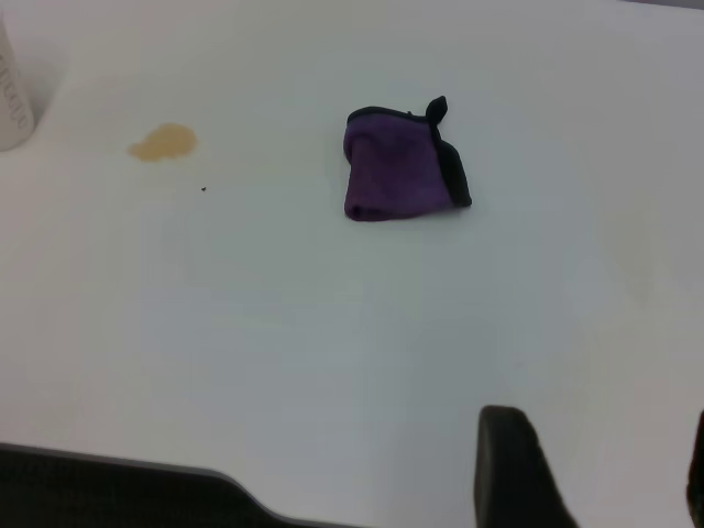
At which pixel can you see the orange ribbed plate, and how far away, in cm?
I can't tell, because I don't see any orange ribbed plate.

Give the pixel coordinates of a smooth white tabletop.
column 331, row 352

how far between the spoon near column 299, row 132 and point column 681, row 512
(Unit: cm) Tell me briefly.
This photo doesn't show any spoon.

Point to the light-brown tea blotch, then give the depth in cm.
column 163, row 142, 63.0 centimetres

